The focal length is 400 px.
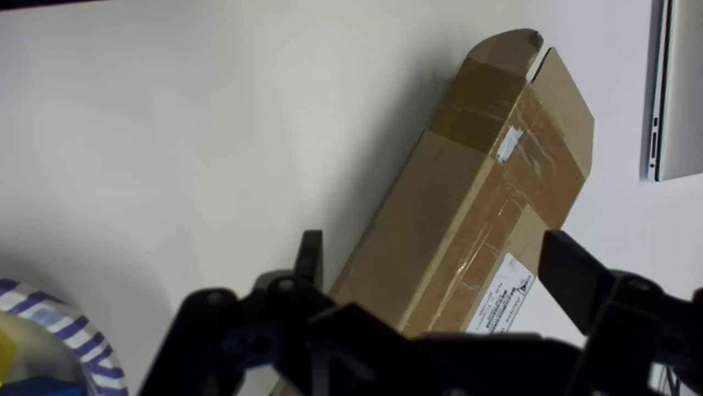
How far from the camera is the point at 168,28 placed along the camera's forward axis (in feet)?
0.691

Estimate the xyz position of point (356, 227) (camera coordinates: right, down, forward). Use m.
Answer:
(0.001, 0.019, 0.281)

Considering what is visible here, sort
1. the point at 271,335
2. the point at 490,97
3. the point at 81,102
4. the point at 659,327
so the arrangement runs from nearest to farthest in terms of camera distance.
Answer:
the point at 659,327 → the point at 271,335 → the point at 81,102 → the point at 490,97

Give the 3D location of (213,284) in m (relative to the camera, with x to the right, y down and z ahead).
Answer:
(-0.086, 0.051, 0.245)

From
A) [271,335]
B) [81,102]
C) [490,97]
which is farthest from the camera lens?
[490,97]

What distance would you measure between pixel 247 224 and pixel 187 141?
0.060 metres

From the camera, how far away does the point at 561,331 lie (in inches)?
15.71

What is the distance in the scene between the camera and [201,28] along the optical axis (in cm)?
21.7

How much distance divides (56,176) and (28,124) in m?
0.027

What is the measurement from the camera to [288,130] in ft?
0.814

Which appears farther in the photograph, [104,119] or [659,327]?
[104,119]

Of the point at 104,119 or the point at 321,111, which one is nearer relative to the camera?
the point at 104,119

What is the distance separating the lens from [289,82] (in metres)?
0.243

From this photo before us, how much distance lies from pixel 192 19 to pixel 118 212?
110 millimetres

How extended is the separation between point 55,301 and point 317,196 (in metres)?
0.146

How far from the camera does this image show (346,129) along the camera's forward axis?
26.5cm

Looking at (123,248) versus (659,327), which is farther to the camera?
(123,248)

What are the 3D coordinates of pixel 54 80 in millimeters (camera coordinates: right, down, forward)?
(-144, -57, 194)

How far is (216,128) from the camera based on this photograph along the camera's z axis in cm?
23.0

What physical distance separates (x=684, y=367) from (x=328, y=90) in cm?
21.3

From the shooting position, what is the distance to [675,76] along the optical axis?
0.405 metres

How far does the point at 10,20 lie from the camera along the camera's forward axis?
0.183 meters

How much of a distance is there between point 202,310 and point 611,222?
0.427m
